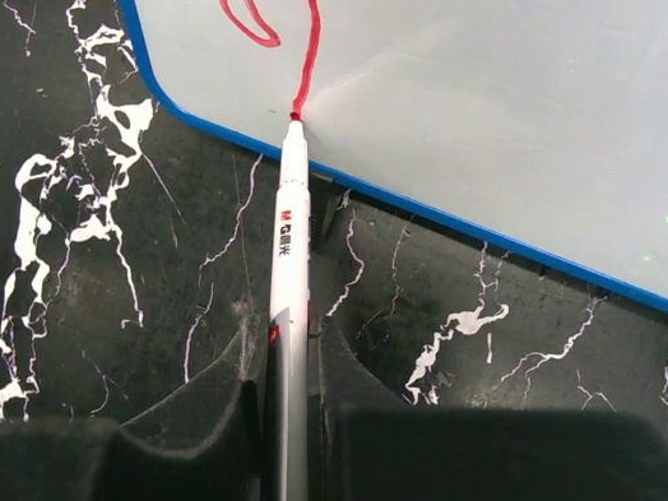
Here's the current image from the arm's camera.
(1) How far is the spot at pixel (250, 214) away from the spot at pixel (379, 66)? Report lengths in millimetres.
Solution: 94 millimetres
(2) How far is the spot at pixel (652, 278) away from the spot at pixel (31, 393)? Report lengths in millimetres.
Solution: 251 millimetres
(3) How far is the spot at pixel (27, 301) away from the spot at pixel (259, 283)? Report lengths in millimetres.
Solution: 109 millimetres
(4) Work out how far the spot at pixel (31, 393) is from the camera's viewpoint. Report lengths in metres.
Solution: 0.243 metres
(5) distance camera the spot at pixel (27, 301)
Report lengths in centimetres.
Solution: 24.3 centimetres
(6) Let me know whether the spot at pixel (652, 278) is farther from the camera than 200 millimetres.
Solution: nope
